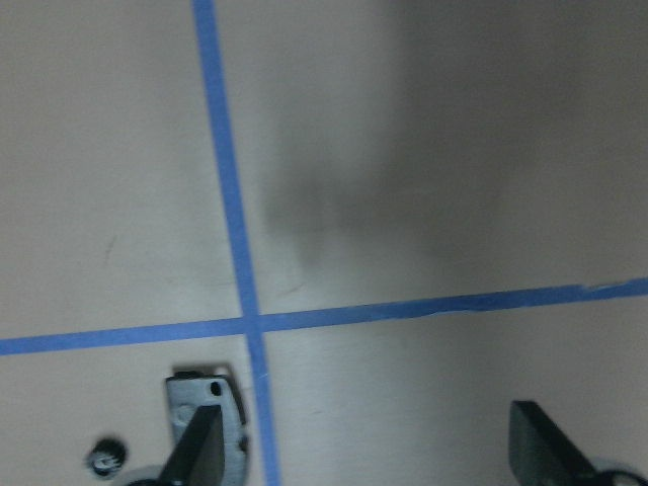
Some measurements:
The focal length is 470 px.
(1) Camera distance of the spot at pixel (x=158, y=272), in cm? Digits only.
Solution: 25.3
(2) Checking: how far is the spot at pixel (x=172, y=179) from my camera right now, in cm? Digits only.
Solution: 23.9
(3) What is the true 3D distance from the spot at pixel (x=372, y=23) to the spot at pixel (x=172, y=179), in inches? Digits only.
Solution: 4.8
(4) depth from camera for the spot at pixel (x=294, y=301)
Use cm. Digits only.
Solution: 25.5
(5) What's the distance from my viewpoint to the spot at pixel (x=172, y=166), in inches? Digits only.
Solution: 9.3
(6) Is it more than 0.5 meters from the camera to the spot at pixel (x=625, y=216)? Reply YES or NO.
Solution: NO
